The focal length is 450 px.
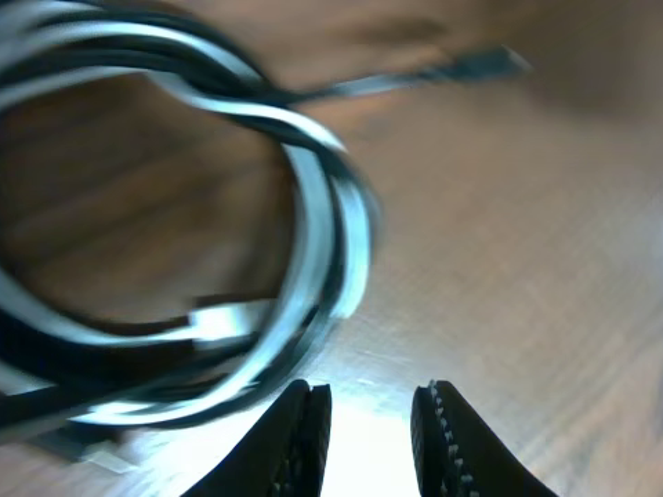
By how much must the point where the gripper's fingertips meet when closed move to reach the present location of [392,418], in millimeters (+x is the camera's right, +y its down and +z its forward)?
(17, 33, 79)

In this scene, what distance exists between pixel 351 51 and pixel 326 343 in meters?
0.108

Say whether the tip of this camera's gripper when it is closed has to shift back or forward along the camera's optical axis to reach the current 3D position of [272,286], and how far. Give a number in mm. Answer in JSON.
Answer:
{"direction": "forward", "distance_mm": 64}

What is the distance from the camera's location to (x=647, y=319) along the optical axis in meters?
0.219

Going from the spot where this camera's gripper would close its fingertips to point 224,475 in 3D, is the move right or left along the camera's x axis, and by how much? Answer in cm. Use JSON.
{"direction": "left", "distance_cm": 2.2}

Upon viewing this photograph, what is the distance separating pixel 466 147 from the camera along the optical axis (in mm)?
182

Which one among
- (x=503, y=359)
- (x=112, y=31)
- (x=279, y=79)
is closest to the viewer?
(x=112, y=31)

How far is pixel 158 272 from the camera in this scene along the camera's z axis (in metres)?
0.147

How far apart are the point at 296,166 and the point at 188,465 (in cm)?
10.6

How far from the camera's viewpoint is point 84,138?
0.140 metres

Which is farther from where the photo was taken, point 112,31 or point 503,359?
point 503,359

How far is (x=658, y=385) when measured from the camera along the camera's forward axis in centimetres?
22.3

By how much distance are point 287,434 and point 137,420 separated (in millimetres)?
90

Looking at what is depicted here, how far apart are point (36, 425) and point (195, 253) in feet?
0.210

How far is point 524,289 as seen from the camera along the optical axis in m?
0.193

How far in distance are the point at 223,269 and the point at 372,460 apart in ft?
0.303

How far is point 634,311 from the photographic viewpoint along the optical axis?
0.216 m

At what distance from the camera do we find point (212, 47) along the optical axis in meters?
0.148

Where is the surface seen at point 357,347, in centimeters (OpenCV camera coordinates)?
(1.0, 3.7, 16.9)

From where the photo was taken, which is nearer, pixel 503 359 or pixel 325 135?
pixel 325 135

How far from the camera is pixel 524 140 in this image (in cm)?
19.2

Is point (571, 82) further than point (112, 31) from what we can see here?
Yes

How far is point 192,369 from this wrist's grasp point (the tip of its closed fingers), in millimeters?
75

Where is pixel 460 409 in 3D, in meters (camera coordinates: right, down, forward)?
(0.023, 0.028, 0.077)

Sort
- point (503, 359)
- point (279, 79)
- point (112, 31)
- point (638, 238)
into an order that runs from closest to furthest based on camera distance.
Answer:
point (112, 31) → point (279, 79) → point (503, 359) → point (638, 238)

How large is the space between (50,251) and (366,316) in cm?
10.3

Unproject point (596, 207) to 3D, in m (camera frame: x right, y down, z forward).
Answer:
(0.128, -0.020, 0.206)
